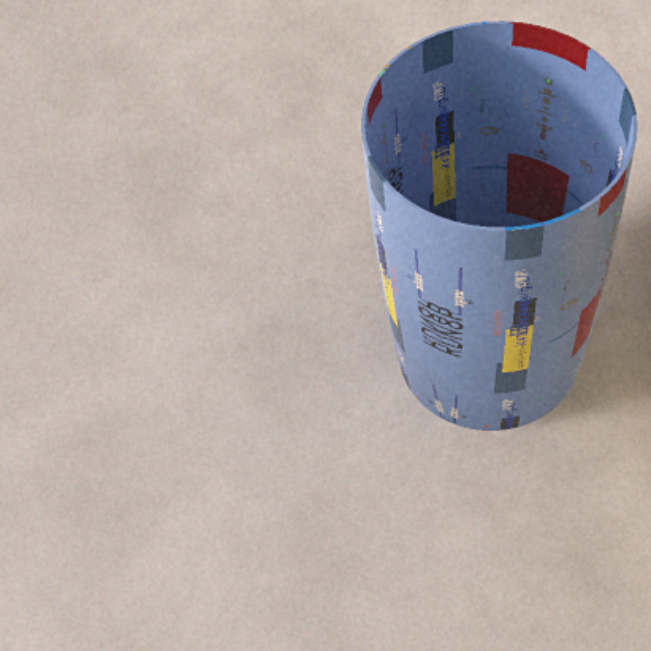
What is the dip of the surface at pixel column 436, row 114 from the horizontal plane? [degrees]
89
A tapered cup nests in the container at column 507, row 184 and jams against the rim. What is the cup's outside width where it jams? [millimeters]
91
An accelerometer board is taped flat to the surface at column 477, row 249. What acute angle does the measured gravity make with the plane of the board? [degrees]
0
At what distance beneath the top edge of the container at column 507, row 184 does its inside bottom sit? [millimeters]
150
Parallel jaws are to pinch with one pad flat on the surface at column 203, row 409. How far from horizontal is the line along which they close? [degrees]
90
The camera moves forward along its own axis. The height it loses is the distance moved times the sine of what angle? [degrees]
58
